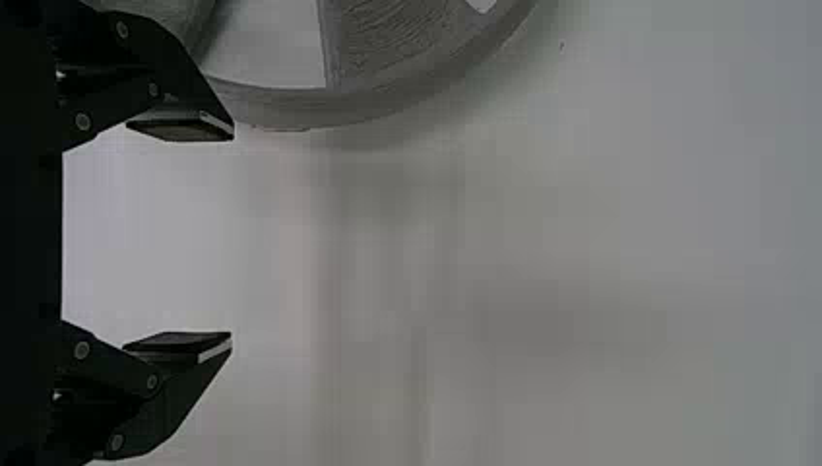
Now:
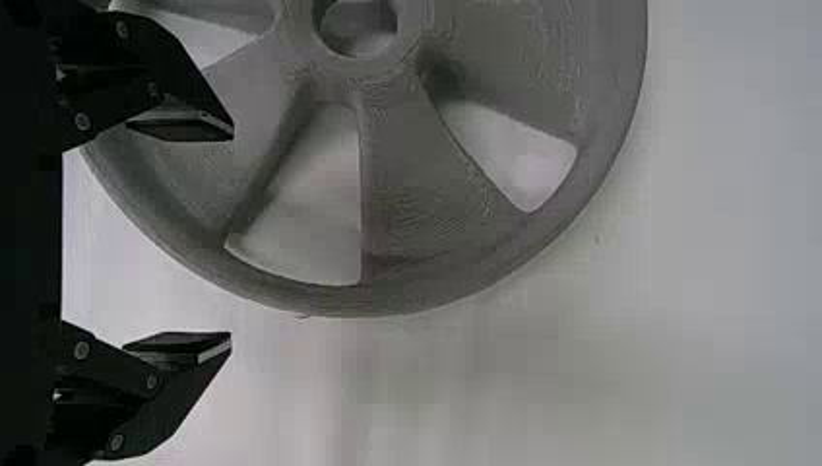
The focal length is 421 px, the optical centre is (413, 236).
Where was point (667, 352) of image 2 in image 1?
[638, 154]
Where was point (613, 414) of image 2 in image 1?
[590, 220]
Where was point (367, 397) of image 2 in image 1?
[348, 225]
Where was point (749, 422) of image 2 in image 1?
[717, 215]
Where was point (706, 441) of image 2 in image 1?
[679, 238]
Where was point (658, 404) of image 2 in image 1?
[632, 206]
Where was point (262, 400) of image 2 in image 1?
[243, 239]
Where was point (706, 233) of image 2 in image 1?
[670, 32]
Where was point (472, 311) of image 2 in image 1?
[443, 129]
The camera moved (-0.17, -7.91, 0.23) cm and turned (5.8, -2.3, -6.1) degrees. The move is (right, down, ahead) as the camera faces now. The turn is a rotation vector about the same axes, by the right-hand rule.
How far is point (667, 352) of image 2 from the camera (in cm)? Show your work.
In image 1: (638, 154)
Lens distortion: small
Without the rotation = (638, 154) rotated by (-5.8, 2.3, 6.1) degrees = (663, 221)
Parallax in y = 221 - 352 = -131 px
Pixels from centre = 221 - 236 = -15 px
Depth = (focal length * move down - pixels from centre * move ahead) / parallax = (421 * (-7.91) - (-15) * 0.23) / (-131) = (-3330.11 - (-3.45)) / (-131) = -3326.66 / (-131) = 25.4 cm
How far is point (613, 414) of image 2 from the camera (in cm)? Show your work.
In image 1: (590, 220)
Lens distortion: small
Without the rotation = (590, 220) rotated by (-5.8, 2.3, 6.1) degrees = (609, 283)
Parallax in y = 283 - 414 = -131 px
Pixels from centre = 283 - 236 = 47 px
Depth = (focal length * move down - pixels from centre * move ahead) / parallax = (421 * (-7.91) - 47 * 0.23) / (-131) = (-3330.11 - 10.81) / (-131) = -3340.92 / (-131) = 25.5 cm
